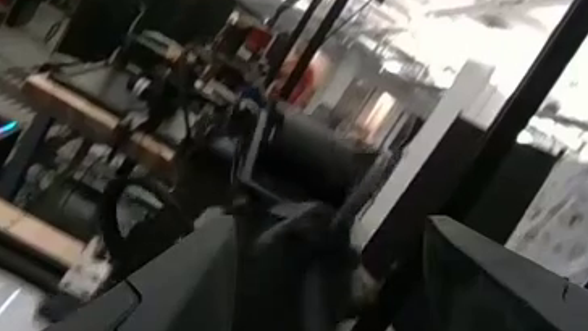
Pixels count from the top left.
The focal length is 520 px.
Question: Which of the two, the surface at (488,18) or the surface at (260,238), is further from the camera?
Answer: The surface at (488,18).

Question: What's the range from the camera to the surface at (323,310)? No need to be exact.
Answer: Approximately 0.25 metres.

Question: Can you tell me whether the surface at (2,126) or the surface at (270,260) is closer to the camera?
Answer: The surface at (270,260).

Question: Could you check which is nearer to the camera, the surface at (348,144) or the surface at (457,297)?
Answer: The surface at (457,297).

